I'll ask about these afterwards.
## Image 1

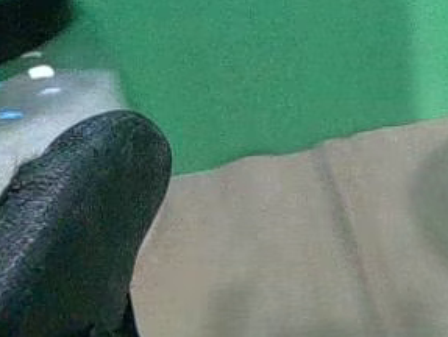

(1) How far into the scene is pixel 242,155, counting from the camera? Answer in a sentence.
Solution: Pixel 242,155 sits 38.7 cm from the camera.
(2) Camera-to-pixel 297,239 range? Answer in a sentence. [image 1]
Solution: The estimated depth of pixel 297,239 from the camera is 32.6 cm.
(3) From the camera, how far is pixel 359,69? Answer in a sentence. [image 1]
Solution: The distance between the lens and pixel 359,69 is 36.0 cm.
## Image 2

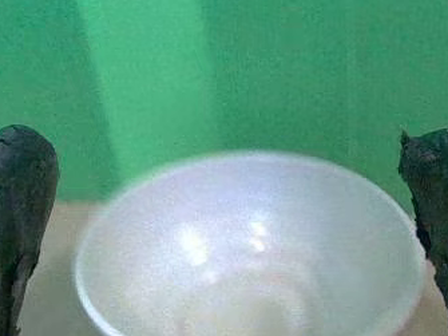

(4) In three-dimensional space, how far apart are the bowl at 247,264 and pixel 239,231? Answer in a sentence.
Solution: The straight-line distance between the bowl at 247,264 and pixel 239,231 is 1.8 cm.
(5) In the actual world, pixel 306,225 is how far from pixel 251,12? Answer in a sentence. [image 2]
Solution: The 3D distance between pixel 306,225 and pixel 251,12 comes to 11.9 cm.
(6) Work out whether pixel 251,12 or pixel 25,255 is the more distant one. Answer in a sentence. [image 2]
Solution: As for pixel 251,12 and pixel 25,255, the farther away is pixel 251,12.
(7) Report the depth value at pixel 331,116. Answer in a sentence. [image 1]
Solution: Pixel 331,116 lies at roughly 37.7 cm from the camera.
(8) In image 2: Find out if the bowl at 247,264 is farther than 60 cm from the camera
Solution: No
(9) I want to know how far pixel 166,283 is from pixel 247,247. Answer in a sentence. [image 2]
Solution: A string stretched from pixel 166,283 to pixel 247,247 would measure 4.8 cm.
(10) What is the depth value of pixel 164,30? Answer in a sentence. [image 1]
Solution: Seen from the camera, pixel 164,30 lies at a depth of 34.0 cm.
